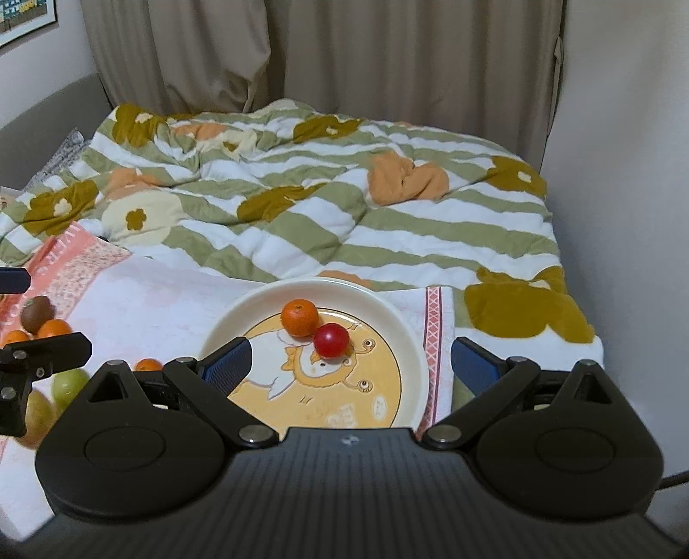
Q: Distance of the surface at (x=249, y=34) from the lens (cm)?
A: 95.1 centimetres
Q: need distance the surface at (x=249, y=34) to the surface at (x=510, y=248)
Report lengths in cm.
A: 116.0 centimetres
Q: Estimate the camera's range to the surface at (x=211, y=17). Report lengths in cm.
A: 89.4 centimetres
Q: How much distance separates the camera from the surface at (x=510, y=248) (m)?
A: 0.641 metres
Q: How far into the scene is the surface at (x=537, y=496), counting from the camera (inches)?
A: 1.4 inches
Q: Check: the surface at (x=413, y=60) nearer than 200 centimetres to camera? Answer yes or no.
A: yes
